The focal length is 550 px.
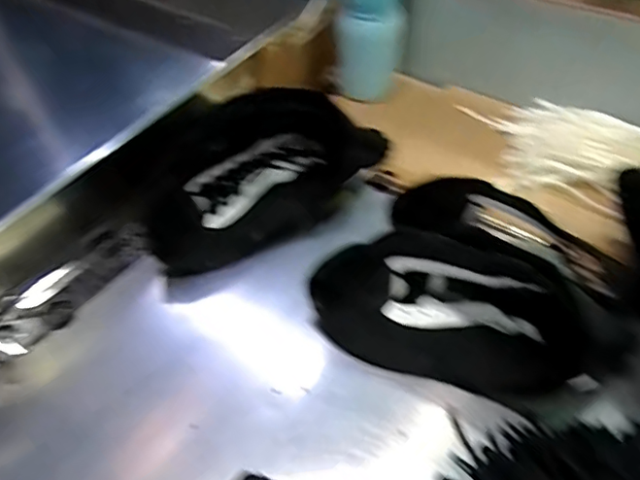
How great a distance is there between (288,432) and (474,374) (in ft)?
0.580

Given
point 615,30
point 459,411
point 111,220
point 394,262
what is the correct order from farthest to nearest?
point 615,30 → point 111,220 → point 394,262 → point 459,411

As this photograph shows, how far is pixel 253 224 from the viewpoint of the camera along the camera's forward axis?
2.082 ft

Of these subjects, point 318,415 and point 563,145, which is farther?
point 563,145

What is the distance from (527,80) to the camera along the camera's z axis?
2.635 ft

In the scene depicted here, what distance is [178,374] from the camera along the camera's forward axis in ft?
1.706

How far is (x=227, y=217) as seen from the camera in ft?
2.087

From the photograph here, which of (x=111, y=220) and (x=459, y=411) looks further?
(x=111, y=220)

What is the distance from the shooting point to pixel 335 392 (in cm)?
50.8

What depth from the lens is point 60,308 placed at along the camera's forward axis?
571 mm

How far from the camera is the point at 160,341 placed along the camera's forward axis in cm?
54.2

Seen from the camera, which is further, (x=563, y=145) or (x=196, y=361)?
(x=563, y=145)

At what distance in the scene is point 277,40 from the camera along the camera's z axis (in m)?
0.740

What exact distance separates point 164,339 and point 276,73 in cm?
40.9

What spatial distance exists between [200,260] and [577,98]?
1.858ft

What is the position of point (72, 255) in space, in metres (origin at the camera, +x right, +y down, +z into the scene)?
(-0.280, 0.017, 0.610)

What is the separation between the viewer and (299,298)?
55.9 cm

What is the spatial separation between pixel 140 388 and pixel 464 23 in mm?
626

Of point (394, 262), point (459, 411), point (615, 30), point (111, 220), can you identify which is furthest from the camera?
point (615, 30)

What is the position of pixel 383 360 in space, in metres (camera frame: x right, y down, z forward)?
(0.060, 0.115, 0.530)

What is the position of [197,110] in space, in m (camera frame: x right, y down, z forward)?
(-0.144, -0.152, 0.641)

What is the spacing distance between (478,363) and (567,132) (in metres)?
0.325

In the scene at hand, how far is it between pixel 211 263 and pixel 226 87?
0.240 metres
